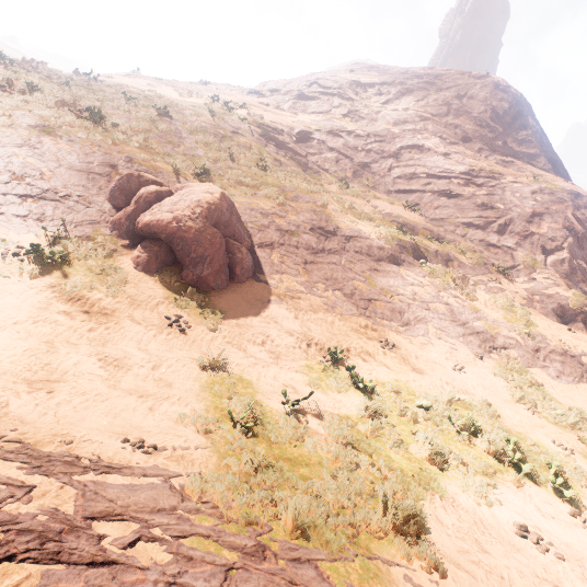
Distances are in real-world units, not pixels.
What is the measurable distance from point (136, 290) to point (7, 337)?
341 cm

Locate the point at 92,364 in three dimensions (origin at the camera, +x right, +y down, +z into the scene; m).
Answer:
(-4.02, 1.42, 7.06)

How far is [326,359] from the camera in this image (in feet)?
32.7

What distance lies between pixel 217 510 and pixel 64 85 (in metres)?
22.5

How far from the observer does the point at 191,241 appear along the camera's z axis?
10797mm

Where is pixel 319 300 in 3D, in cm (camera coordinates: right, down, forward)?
(94, 26, 1272)

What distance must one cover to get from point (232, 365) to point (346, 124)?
27.7 m

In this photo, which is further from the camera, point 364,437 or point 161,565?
point 364,437

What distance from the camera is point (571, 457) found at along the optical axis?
890 cm

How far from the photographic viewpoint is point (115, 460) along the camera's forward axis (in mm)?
4429

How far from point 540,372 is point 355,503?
12426 mm

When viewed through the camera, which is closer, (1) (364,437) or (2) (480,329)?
(1) (364,437)

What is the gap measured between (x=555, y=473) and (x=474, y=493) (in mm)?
3291

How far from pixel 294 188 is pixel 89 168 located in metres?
8.61

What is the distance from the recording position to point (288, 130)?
26.4m

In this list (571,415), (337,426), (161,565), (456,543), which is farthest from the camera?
(571,415)

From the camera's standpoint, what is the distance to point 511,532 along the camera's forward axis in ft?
18.5

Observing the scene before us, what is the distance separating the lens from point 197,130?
19514 millimetres

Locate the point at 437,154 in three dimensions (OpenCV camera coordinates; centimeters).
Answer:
(1154, -1108, 2806)

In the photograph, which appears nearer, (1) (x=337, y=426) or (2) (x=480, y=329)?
(1) (x=337, y=426)

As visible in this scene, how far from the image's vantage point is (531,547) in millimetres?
5427

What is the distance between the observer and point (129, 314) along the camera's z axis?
29.9ft

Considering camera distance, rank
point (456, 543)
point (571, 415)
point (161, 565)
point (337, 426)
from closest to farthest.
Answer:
1. point (161, 565)
2. point (456, 543)
3. point (337, 426)
4. point (571, 415)
